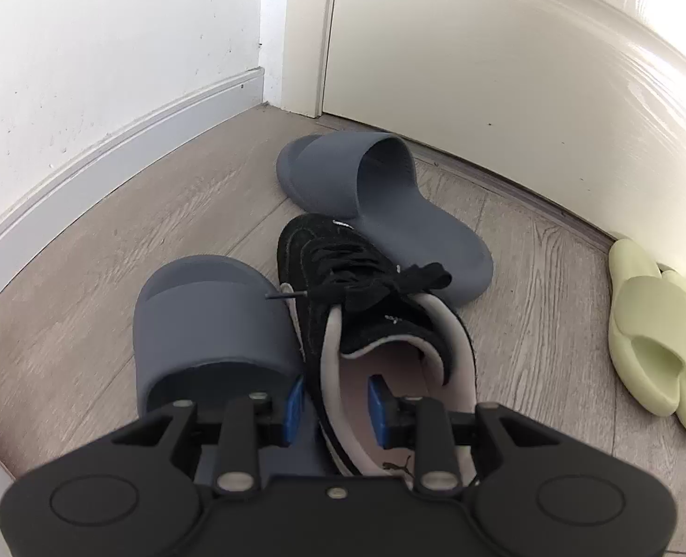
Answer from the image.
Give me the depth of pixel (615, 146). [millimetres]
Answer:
about 316 mm
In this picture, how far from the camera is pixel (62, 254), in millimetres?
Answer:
about 274 mm
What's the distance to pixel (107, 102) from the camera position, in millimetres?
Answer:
about 285 mm
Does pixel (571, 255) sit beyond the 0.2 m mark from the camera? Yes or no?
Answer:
yes
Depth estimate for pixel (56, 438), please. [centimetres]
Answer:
about 17 cm
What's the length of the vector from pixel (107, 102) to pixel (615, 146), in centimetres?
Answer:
about 61 cm
